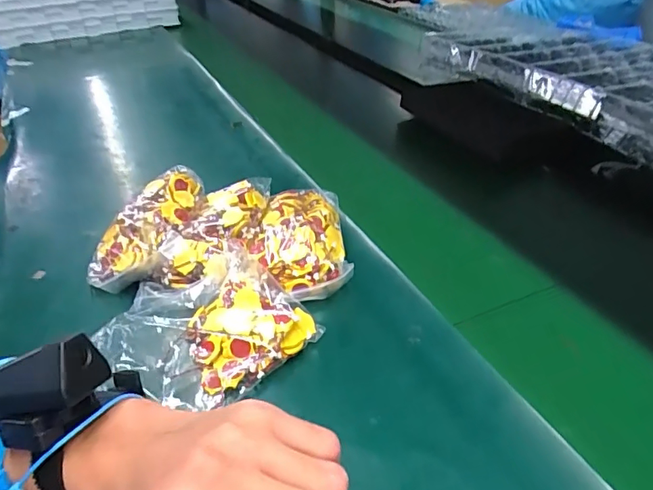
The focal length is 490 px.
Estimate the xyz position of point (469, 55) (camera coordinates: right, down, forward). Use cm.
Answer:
(22.1, -29.3, 77.5)

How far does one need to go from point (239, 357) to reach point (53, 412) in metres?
0.149

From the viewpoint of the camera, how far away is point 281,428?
0.718ft

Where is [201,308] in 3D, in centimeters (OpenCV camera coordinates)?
(-9.9, 5.0, 38.8)

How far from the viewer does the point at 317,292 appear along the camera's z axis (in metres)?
0.415

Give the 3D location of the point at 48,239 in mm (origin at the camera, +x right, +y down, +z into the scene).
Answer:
(-307, -5, 536)

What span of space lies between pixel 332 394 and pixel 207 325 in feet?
0.352

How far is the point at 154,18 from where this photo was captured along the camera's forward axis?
46.82 inches

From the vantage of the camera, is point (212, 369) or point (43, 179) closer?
point (212, 369)

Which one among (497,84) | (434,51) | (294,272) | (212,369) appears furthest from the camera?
(434,51)

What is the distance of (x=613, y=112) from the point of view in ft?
2.019

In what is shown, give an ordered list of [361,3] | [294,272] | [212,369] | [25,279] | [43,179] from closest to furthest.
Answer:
[212,369] → [294,272] → [25,279] → [43,179] → [361,3]

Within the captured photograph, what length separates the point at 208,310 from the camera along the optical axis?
38.9cm

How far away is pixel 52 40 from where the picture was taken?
46.78 inches

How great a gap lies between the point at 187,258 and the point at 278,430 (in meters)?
0.241

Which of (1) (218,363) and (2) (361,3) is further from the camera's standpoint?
(2) (361,3)

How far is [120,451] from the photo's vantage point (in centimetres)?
23.1

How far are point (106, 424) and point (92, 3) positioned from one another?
3.834 feet

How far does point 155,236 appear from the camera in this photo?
1.410 feet

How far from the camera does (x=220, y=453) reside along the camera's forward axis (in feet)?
0.630

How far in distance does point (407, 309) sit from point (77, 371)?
0.831 feet

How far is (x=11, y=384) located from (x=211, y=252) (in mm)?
214

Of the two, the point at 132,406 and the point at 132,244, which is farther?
the point at 132,244
